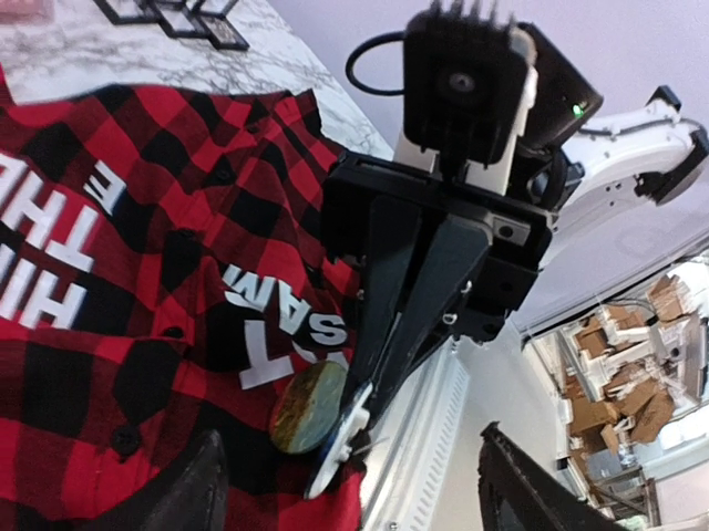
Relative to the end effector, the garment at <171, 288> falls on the left.
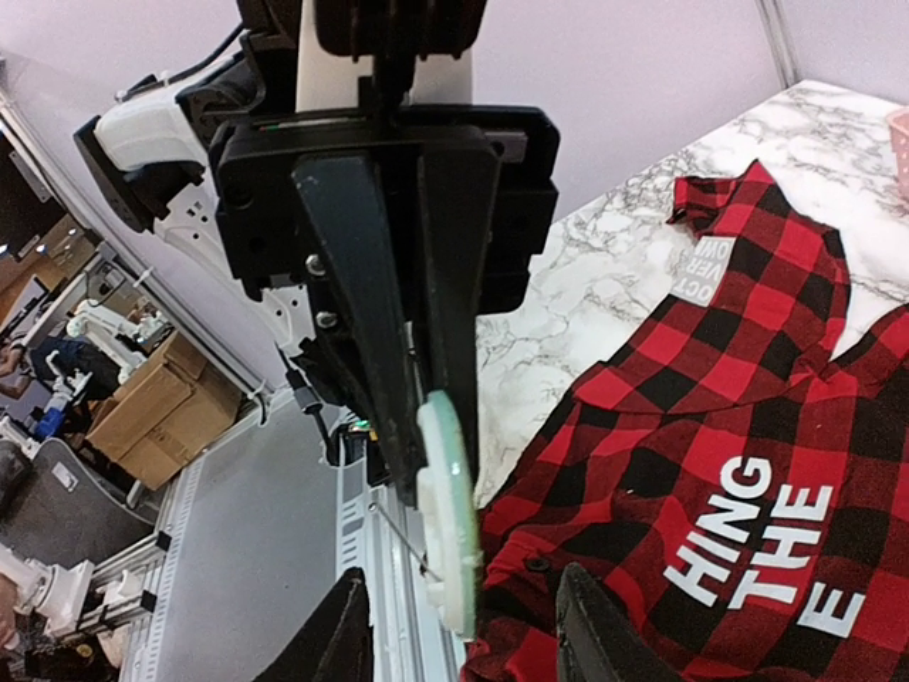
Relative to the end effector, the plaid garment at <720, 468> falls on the right.
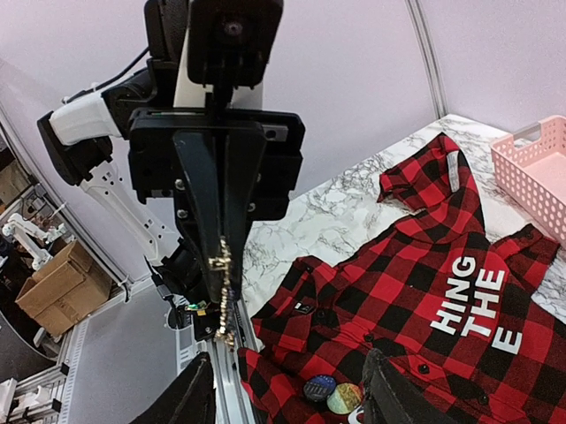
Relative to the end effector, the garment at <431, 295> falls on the right.
